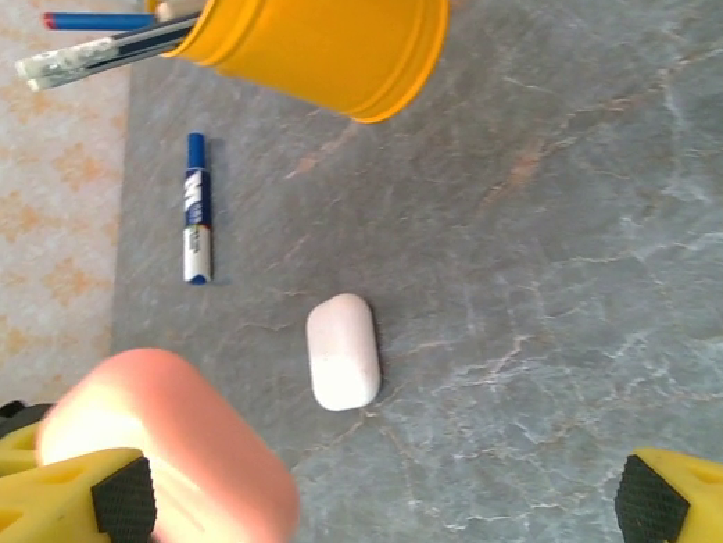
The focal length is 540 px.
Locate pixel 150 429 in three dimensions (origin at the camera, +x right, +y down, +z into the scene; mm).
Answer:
(-43, 33, 113)

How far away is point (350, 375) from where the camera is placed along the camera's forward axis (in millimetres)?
274

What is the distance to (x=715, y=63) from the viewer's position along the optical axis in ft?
0.57

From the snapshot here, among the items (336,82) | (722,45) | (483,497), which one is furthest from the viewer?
(336,82)

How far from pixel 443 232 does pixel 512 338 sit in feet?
0.20

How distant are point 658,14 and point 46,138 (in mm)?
685

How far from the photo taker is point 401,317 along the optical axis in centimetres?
27.7

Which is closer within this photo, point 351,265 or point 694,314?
point 694,314

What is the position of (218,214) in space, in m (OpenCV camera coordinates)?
(-0.116, -0.046, 0.444)

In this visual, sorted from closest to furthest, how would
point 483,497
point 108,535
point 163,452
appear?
1. point 108,535
2. point 163,452
3. point 483,497

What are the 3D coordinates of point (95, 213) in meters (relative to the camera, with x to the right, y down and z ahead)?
(-0.337, -0.074, 0.698)

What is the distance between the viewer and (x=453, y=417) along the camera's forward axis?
0.807 ft

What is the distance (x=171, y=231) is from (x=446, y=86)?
340mm

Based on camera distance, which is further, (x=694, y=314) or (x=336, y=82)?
(x=336, y=82)

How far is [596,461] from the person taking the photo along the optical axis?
19.4 cm

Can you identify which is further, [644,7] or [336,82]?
[336,82]

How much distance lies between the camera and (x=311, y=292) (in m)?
0.34

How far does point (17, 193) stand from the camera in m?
0.64

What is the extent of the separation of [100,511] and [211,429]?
3.9 centimetres

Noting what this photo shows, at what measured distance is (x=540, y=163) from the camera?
22.2 cm

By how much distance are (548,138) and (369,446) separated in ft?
0.58

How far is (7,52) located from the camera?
64.3 centimetres

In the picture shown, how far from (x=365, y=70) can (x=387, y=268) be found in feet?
0.33
